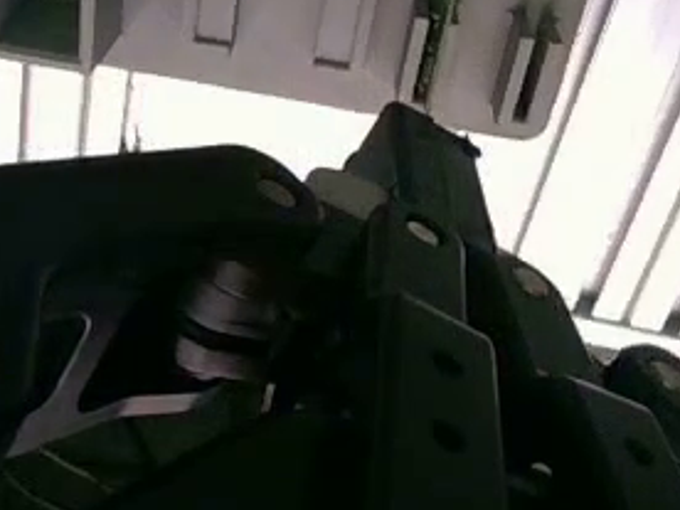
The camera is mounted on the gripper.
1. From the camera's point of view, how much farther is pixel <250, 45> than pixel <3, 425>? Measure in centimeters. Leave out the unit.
27.6
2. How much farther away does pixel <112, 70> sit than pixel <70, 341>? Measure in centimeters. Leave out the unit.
26.9
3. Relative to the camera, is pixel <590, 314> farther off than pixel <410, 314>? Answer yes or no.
yes
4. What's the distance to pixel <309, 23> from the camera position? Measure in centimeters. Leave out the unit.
34.3
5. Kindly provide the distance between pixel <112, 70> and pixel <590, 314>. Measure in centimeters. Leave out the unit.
22.3
